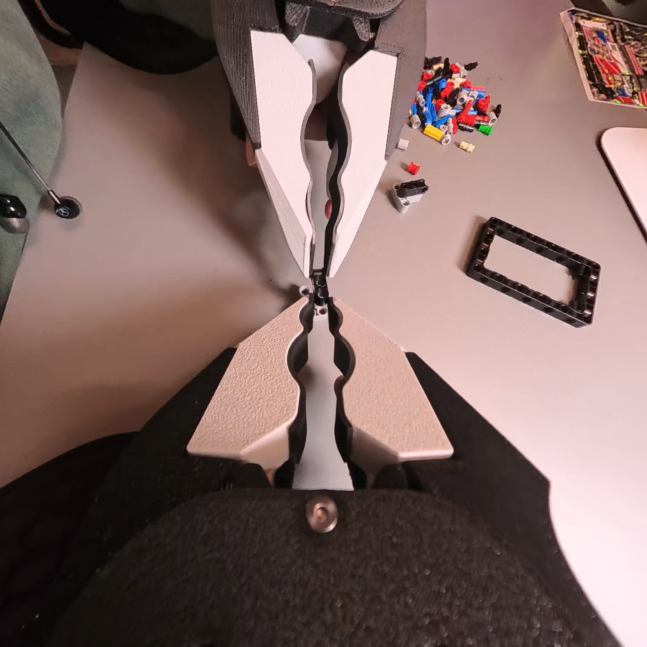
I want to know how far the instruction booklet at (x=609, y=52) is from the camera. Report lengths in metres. 0.317 metres
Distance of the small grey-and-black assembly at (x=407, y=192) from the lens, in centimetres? 20.6 centimetres
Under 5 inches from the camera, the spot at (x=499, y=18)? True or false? false
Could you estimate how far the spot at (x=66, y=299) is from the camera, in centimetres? 17.1 centimetres
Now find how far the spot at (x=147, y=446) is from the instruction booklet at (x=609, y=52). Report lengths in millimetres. 569 millimetres
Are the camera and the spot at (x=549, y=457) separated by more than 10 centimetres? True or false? true
